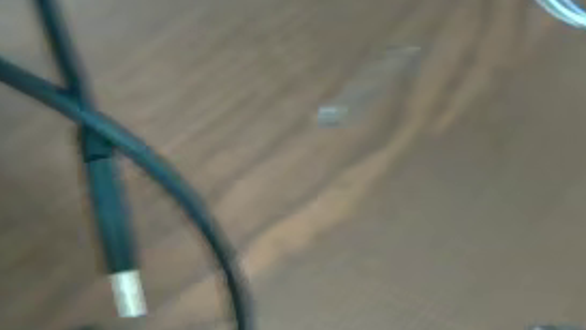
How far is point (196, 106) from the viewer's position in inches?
13.26

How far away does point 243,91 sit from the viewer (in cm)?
34.7

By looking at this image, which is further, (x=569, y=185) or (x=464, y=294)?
(x=569, y=185)

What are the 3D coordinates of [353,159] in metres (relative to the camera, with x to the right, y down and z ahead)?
(0.030, -0.003, 0.342)

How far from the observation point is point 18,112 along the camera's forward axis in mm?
314

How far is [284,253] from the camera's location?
30.9cm

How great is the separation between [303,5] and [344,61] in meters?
0.04

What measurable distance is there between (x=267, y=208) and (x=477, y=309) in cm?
10.6

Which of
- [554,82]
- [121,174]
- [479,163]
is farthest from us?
[554,82]

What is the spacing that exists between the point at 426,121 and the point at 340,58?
5.6 centimetres

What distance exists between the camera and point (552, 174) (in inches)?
14.39

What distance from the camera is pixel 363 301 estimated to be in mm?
307

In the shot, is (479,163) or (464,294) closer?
(464,294)

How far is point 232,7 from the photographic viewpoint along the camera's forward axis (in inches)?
14.64

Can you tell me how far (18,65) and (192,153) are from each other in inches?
3.54

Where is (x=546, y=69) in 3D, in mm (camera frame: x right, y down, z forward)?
(150, -56, 403)

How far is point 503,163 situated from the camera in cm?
36.1

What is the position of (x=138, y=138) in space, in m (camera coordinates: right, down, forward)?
(-0.070, -0.013, 0.321)

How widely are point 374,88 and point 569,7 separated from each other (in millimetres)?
163

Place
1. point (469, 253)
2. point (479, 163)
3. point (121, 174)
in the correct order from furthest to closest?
point (479, 163) > point (469, 253) > point (121, 174)

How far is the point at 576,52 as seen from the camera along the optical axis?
1.366 feet

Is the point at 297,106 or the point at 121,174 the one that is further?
the point at 297,106

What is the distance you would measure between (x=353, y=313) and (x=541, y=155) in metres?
0.14
